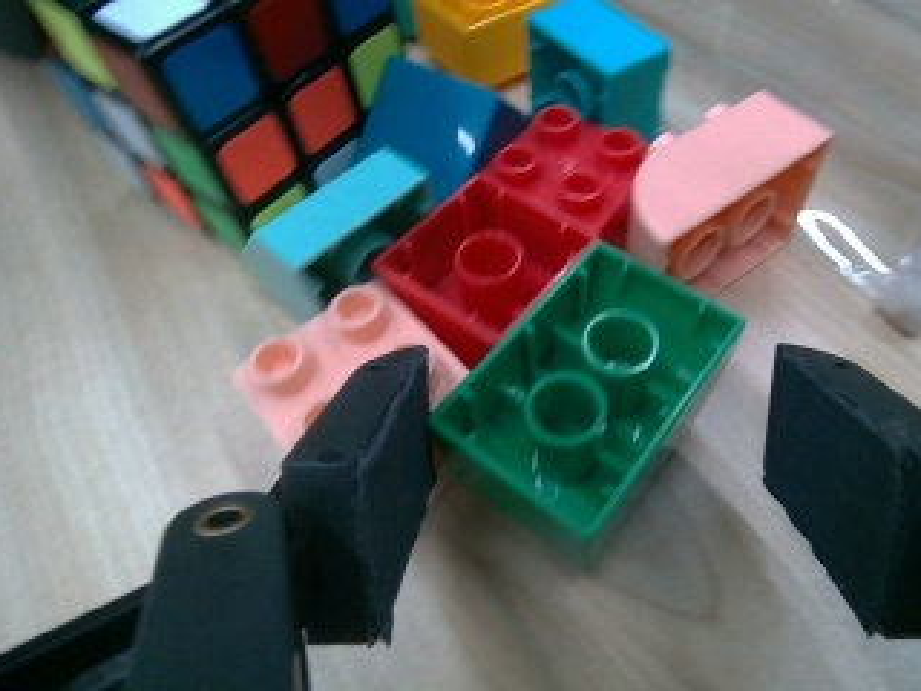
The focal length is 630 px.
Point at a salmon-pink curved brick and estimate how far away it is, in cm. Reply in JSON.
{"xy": [303, 364], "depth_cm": 8.9}
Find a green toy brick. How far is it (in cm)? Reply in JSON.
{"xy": [528, 418], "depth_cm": 8.0}
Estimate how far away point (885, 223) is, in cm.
15.4
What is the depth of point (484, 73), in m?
0.177
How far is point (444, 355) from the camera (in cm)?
9.3
